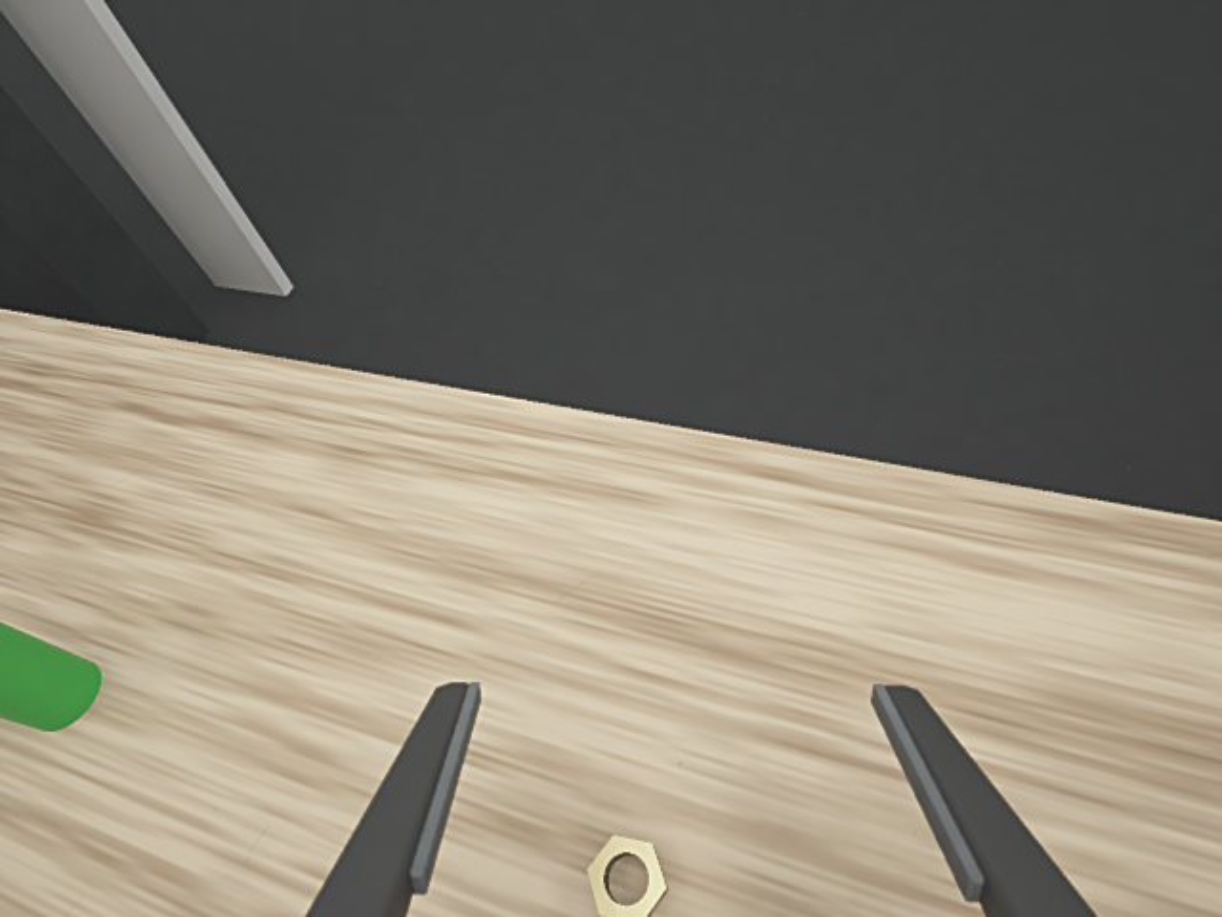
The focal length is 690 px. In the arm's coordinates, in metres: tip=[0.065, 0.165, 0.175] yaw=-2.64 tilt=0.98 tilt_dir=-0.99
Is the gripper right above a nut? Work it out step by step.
Nut: pixel (602, 877)
Going straight down, the gripper lands at: (690, 771)
Gap right in the image ≈ -0.026 m
Gap up in the image ≈ -0.029 m
Image right, in the arm's axes = (cos(yaw), sin(yaw)) = (cos(-2.64), sin(-2.64)) = (-0.877, -0.481)
Image up, in the arm's axes = (-sin(yaw), cos(yaw)) = (0.481, -0.877)
Move = gap right * image right + gap up * image up = -0.026 * (-0.877, -0.481) + (-0.029) * (0.481, -0.877) = (0.009, 0.038) m
Goal = tip + move = (0.065, 0.165) + (0.009, 0.038) = (0.074, 0.203) m
Length of the move = sqrt(0.009^2 + 0.038^2) = 0.039 m
Lined up (within 0.02 m)? 0.039 >= 0.02, so no
